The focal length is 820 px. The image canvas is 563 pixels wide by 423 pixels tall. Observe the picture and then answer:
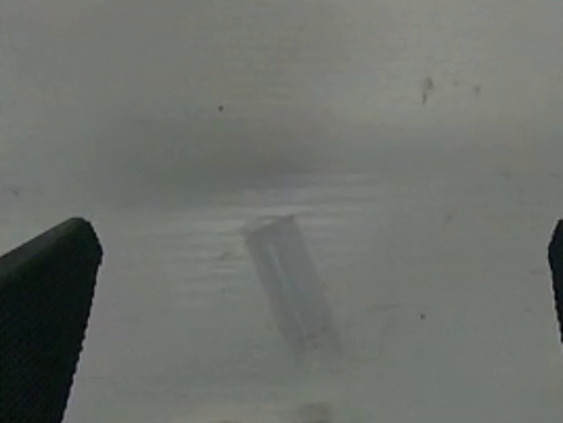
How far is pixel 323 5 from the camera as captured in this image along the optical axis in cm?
21.2

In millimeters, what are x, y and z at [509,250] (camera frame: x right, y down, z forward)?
(68, 12, 241)

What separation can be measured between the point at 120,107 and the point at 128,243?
0.121 ft

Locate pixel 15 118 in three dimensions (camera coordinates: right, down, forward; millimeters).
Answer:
(-66, -24, 211)

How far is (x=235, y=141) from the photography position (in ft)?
0.722

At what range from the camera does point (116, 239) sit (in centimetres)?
22.3

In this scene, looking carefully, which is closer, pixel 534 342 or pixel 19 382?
pixel 19 382

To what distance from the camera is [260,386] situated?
24.3 cm

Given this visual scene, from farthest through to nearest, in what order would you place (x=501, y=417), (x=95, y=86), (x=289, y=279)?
(x=501, y=417)
(x=289, y=279)
(x=95, y=86)

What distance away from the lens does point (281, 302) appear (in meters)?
0.236

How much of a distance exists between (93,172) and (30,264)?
9.0 centimetres

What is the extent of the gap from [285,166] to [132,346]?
65 millimetres

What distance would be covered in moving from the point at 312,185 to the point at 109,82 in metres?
0.060

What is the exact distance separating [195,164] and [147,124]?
0.054 ft

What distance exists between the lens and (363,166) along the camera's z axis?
0.227 metres

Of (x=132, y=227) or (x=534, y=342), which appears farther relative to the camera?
(x=534, y=342)

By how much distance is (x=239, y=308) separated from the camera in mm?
234

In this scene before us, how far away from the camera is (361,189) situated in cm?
22.9

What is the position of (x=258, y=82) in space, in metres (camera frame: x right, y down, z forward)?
(-0.006, -0.034, 0.216)

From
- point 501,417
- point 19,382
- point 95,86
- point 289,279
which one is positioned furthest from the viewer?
point 501,417

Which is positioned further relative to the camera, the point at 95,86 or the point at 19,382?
the point at 95,86

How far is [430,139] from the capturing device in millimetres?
227
